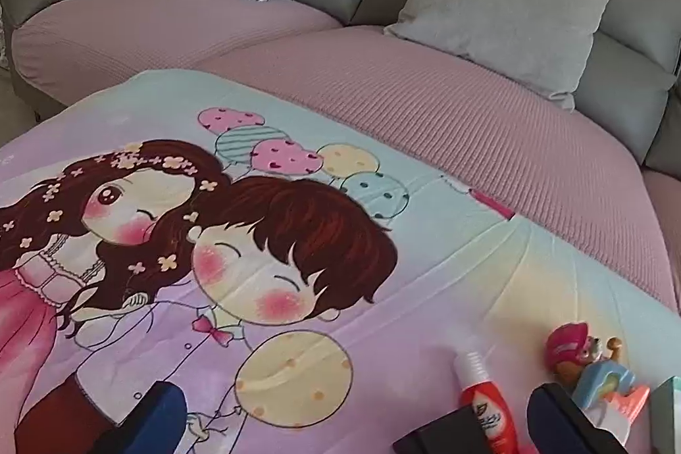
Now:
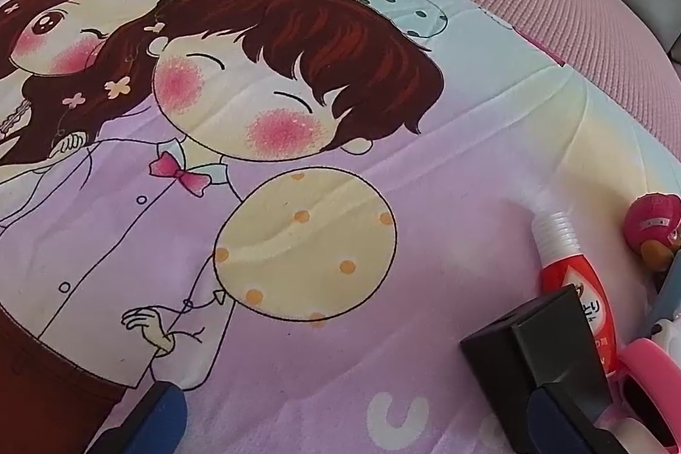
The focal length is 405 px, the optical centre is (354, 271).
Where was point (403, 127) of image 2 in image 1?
[362, 299]
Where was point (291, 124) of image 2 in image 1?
[285, 299]
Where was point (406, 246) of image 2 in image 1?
[359, 382]
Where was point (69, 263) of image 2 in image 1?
[140, 380]
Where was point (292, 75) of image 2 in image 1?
[287, 261]
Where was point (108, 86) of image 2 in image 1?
[160, 260]
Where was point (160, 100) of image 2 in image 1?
[198, 276]
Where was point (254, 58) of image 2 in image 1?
[261, 247]
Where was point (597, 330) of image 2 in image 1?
[496, 434]
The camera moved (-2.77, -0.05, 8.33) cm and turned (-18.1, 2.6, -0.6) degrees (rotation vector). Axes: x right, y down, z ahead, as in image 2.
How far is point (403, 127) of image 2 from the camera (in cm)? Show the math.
Match in image 1: (362, 299)
Lens distortion: small
Without the rotation = (362, 299) rotated by (18.1, -2.6, 0.6) degrees = (344, 169)
Disparity in x = 344 - 403 = -59 px
Pixels from centre = 344 - 354 = -10 px
Depth = (focal length * move right - pixels from centre * move ahead) / disparity = (405 * (-2.77) - (-10) * 8.33) / (-59) = (-1121.85 - (-83.3)) / (-59) = -1038.55 / (-59) = 17.6 cm
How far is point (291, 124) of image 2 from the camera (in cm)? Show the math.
Match in image 1: (285, 299)
Lens distortion: too large to triangulate
Depth ~ 15.9 cm
